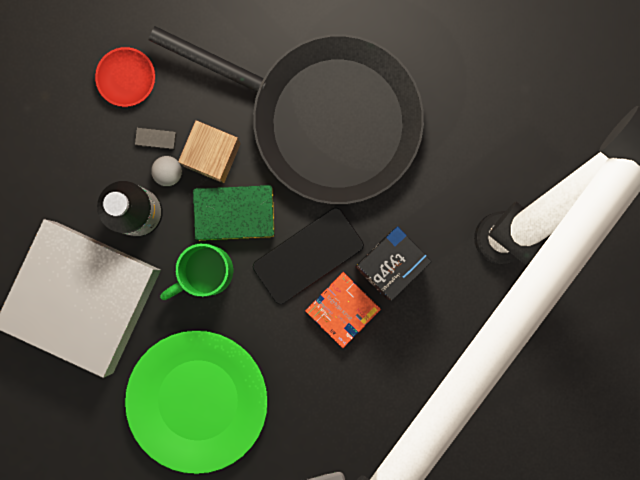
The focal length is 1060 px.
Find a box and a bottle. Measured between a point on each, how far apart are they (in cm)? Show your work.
Box: at (393, 263), depth: about 139.7 cm
Bottle: at (129, 209), depth: about 137.2 cm
Offset in the image plane: about 35.1 cm
Depth offset = 139.7 - 137.2 = 2.5 cm
Distance = sqrt(offset in the image plane^2 + depth offset^2) = sqrt(35.1^2 + 2.5^2) = 35.2 cm
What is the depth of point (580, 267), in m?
1.02
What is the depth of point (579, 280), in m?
1.52
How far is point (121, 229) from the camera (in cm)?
139.6
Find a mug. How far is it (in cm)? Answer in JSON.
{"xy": [201, 271], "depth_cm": 151.8}
